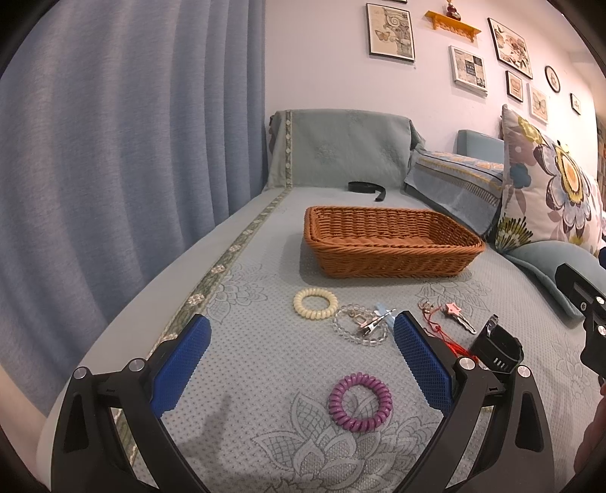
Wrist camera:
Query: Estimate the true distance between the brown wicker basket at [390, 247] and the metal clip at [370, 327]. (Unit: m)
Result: 0.108
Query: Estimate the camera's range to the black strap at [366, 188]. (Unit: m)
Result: 1.047
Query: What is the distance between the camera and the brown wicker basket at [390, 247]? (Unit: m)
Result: 0.281
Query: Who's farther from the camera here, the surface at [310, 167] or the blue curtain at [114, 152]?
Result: surface at [310, 167]
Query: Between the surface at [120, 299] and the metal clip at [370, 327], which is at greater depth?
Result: surface at [120, 299]
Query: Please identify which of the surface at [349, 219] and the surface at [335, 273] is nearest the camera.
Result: surface at [335, 273]
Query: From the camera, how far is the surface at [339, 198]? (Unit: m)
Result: 0.867
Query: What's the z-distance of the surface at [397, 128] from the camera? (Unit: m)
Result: 1.086
